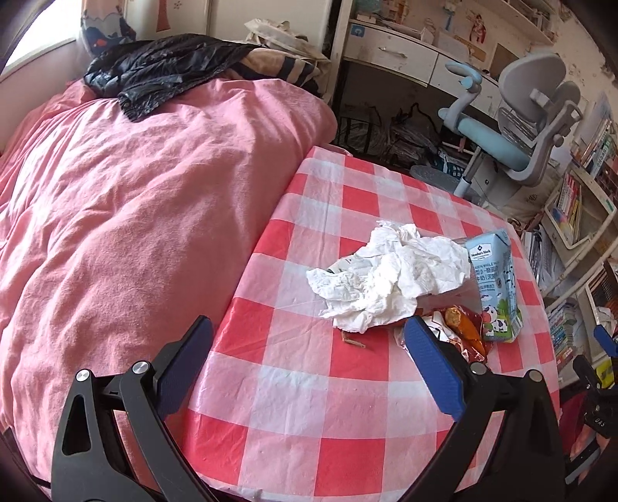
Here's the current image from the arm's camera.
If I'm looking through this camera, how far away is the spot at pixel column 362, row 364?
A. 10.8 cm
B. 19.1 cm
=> B. 19.1 cm
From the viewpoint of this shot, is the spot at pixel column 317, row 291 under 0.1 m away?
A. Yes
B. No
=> B. No
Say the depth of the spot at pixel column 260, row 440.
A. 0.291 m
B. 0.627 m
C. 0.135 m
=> C. 0.135 m
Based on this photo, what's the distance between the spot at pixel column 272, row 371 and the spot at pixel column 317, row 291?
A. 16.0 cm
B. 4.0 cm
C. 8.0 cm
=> C. 8.0 cm
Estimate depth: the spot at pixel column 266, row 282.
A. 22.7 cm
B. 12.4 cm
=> A. 22.7 cm
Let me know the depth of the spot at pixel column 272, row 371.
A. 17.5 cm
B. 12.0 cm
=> A. 17.5 cm
